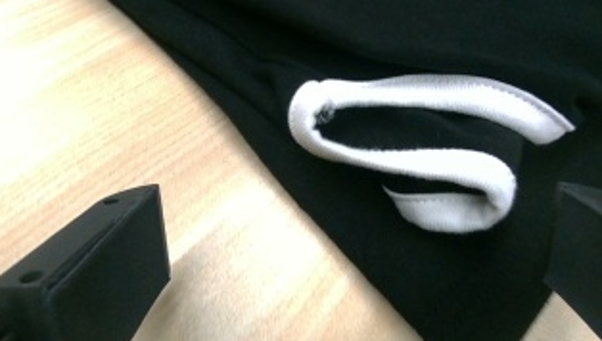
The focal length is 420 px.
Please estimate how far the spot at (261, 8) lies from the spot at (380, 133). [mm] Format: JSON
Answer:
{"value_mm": 61}
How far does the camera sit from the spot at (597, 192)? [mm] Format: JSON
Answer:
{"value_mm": 78}
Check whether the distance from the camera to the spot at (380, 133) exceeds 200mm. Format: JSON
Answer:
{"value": false}
